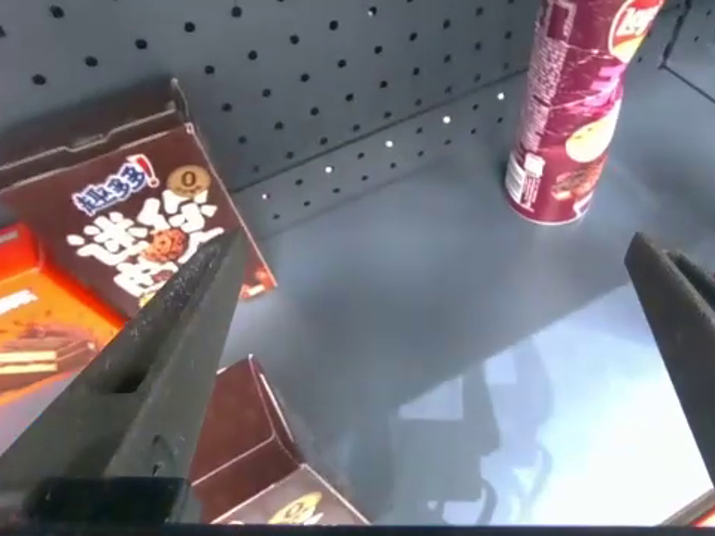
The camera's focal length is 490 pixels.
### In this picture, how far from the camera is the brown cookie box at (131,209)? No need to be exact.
10 inches.

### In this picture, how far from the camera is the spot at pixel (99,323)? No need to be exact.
12 inches.

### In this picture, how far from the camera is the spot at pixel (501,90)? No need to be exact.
15 inches.

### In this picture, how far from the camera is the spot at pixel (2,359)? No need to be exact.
12 inches.

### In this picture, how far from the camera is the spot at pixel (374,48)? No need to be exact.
12 inches.

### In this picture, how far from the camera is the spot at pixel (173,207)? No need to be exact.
11 inches.

